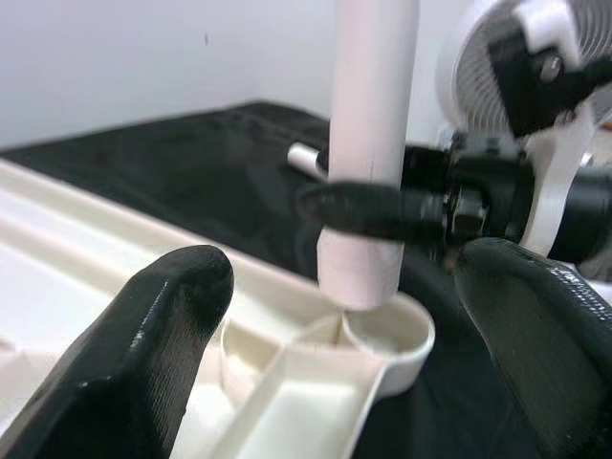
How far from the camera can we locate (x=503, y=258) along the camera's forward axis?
84 mm

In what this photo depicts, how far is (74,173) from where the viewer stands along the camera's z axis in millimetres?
387

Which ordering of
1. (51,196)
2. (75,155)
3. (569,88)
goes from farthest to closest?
(75,155), (51,196), (569,88)

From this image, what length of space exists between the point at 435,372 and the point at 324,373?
0.243 feet

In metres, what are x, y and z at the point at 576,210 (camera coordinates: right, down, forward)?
(0.111, -0.007, 0.161)

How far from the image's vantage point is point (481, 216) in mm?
159

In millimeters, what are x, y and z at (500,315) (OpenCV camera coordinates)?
(40, 18, 82)

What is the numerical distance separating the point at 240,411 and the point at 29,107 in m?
0.423

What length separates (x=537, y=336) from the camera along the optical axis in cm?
7.0

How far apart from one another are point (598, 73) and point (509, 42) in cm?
3.0

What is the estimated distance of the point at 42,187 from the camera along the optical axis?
12.76 inches

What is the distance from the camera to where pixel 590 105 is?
13.9cm

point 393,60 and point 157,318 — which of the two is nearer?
point 157,318

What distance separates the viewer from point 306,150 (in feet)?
1.464

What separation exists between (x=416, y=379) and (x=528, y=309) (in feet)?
0.582

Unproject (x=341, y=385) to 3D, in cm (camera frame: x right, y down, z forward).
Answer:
(1.7, 8.5, 20.9)

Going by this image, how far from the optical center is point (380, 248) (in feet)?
0.591

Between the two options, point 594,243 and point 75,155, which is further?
point 75,155

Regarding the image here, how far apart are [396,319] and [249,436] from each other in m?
0.117

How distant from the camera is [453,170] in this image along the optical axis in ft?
0.563

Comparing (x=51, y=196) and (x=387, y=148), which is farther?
(x=51, y=196)

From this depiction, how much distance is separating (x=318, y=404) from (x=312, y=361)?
0.022 meters

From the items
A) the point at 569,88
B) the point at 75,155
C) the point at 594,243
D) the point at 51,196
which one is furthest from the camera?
the point at 75,155
